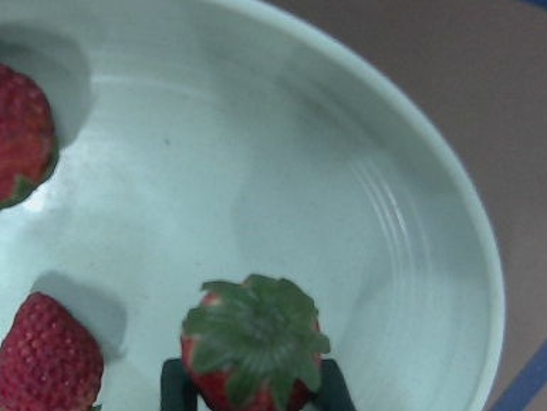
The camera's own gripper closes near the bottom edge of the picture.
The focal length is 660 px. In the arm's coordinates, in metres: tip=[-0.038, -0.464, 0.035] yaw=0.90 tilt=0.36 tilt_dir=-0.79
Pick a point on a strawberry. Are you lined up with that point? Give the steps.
Strawberry: pixel (253, 364)
Spot straight below the gripper: (252, 308)
Gap right in the picture ≈ 0.000 m
Gap up in the picture ≈ 0.028 m (measured parallel to the ground, though from here the point appears below the landing spot)
Picture right, in the arm's axes = (cos(yaw), sin(yaw)) = (cos(0.90), sin(0.90)) = (0.622, 0.783)
Picture up, in the arm's axes = (-sin(yaw), cos(yaw)) = (-0.783, 0.622)
Move = gap right × picture right + gap up × picture up = 0.000 × (0.622, 0.783) + 0.028 × (-0.783, 0.622) = (-0.022, 0.017) m
New position = tip + move = (-0.038, -0.464) + (-0.022, 0.017) = (-0.060, -0.447) m
Distance to move = √((-0.022)² + 0.017²) = 0.028 m
Lined up (within 0.02 m)? 0.028 ≥ 0.02, so no
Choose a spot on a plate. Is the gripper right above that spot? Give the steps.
Plate: pixel (336, 181)
Spot straight below the gripper: (252, 308)
Gap right in the picture ≈ 0.019 m
Gap up in the picture ≈ 0.045 m
Picture right, in the arm's axes = (cos(yaw), sin(yaw)) = (cos(0.90), sin(0.90)) = (0.622, 0.783)
Picture up, in the arm's axes = (-sin(yaw), cos(yaw)) = (-0.783, 0.622)
Move = gap right × picture right + gap up × picture up = 0.019 × (0.622, 0.783) + 0.045 × (-0.783, 0.622) = (-0.023, 0.043) m
New position = tip + move = (-0.038, -0.464) + (-0.023, 0.043) = (-0.061, -0.421) m
Distance to move = √((-0.023)² + 0.043²) = 0.049 m
Lined up (within 0.02 m)? 0.049 ≥ 0.02, so no
